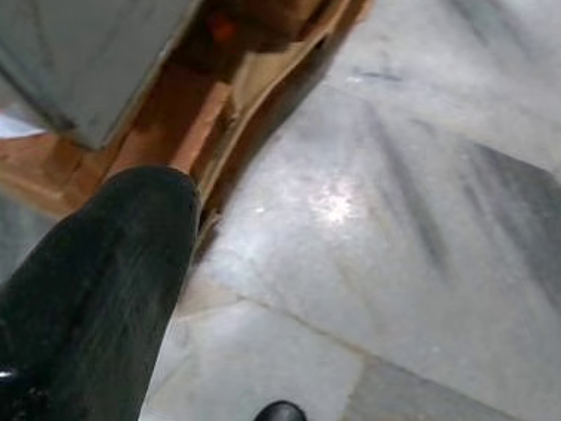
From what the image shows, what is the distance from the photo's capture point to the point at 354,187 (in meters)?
0.761

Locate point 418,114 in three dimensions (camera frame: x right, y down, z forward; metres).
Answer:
(0.185, -0.128, 0.790)

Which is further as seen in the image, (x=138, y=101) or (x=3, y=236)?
(x=3, y=236)

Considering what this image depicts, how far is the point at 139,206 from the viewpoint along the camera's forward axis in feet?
0.286

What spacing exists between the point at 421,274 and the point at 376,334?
9.0 centimetres

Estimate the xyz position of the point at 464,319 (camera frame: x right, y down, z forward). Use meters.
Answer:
(0.217, 0.128, 0.705)

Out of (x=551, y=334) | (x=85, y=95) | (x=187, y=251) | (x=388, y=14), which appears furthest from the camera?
(x=388, y=14)

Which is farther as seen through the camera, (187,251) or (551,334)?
(551,334)

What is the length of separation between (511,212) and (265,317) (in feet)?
1.096

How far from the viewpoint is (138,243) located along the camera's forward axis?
0.266 feet

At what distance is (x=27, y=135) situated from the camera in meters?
0.591

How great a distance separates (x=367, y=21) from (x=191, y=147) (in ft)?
1.062

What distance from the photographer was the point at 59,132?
53.8 centimetres

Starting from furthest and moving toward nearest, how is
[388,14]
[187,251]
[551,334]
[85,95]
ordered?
[388,14] → [551,334] → [85,95] → [187,251]

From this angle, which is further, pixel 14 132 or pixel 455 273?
pixel 455 273

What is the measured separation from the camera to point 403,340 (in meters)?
0.700

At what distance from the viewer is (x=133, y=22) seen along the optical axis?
51.9cm

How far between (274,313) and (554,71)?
0.510 meters

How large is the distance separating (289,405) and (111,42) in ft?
1.391

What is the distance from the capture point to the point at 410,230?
0.742m

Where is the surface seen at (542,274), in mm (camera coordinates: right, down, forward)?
(321, 79, 720)

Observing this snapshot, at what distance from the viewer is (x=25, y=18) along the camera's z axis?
0.398 metres

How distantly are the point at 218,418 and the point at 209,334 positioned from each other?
91 millimetres
